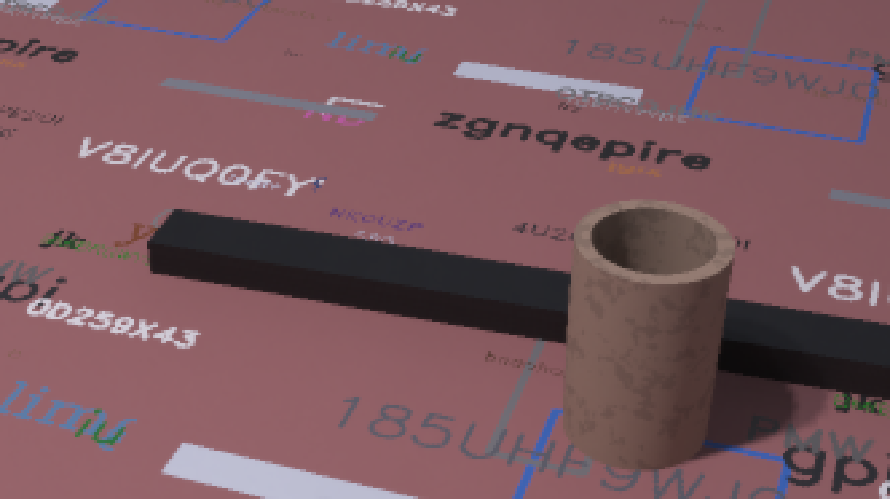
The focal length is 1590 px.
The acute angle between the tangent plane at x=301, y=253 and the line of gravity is 89 degrees.
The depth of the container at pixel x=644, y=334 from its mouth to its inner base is 46 mm.
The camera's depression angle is 32 degrees.
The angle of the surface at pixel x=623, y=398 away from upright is 1 degree.
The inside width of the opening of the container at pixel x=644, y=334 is 28 mm.
